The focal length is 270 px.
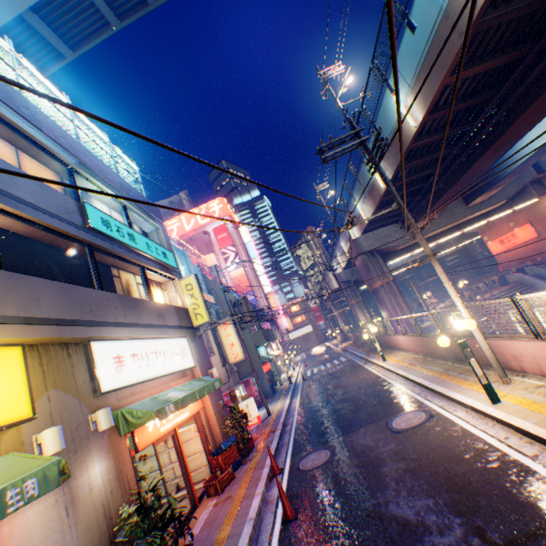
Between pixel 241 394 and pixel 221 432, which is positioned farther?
pixel 241 394

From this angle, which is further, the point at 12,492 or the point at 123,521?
the point at 123,521

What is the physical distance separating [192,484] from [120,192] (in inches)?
438

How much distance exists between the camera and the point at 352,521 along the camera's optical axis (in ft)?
17.7

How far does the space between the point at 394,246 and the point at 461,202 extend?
678 centimetres

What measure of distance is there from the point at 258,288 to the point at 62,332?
4160 cm

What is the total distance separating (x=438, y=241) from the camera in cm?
2472

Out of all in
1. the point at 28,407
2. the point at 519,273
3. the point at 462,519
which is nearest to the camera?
the point at 462,519

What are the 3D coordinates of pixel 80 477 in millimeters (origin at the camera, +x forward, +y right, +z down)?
(5270, -3713, 3944)

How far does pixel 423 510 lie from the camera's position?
493 centimetres

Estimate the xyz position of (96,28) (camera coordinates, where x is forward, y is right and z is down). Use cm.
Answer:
(1655, -1068, -1481)

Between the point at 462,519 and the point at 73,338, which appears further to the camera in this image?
the point at 73,338

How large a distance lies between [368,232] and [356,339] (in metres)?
17.4

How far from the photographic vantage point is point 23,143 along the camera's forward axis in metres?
7.80

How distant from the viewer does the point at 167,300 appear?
42.2ft

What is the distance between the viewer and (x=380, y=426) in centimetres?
895

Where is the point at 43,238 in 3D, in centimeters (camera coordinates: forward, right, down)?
(727, -610, -92)

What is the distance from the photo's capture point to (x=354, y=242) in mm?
23938

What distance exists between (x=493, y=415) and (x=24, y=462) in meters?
9.28

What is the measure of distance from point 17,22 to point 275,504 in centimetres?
2554

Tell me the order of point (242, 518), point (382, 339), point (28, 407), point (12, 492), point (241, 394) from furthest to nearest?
point (382, 339) → point (241, 394) → point (242, 518) → point (28, 407) → point (12, 492)

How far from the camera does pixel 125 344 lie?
7.91 m

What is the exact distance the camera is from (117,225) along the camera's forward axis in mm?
9891
